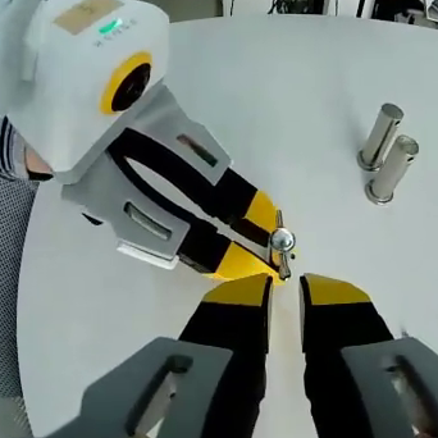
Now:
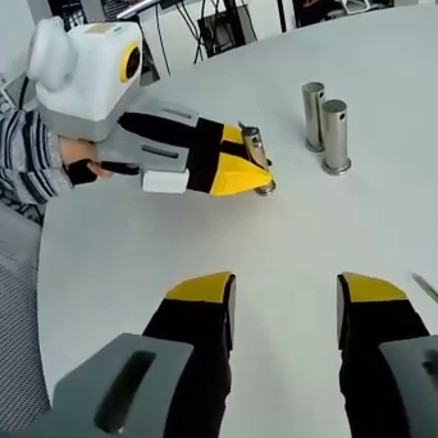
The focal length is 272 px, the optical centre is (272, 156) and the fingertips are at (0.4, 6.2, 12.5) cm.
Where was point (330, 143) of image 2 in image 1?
[385, 173]
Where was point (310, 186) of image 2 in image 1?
[348, 205]
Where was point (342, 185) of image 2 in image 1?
[378, 216]
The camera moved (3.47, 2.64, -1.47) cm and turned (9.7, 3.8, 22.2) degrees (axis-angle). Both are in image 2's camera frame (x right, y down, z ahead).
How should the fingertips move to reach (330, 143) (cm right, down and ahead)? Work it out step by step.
Match in image 1: (385, 173)
Lens distortion: too large to triangulate
Estimated depth ≈ 21.7 cm
Right of the camera ≈ 4.8 cm
Down from the camera ≈ -1.0 cm
Offset = (right, down, depth) − fingertips = (4.8, -1.0, 21.7) − (0.4, 6.2, 12.5) = (4.4, -7.2, 9.2) cm
Is that point where the fingertips would close? no
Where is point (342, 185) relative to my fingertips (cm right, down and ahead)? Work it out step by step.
Match in image 1: (378, 216)
Lens distortion: too large to triangulate
Estimated depth ≈ 22.5 cm
Right of the camera ≈ 6.0 cm
Down from the camera ≈ 2.4 cm
Offset = (right, down, depth) − fingertips = (6.0, 2.4, 22.5) − (0.4, 6.2, 12.5) = (5.6, -3.8, 10.0) cm
Is that point where the fingertips would close? no
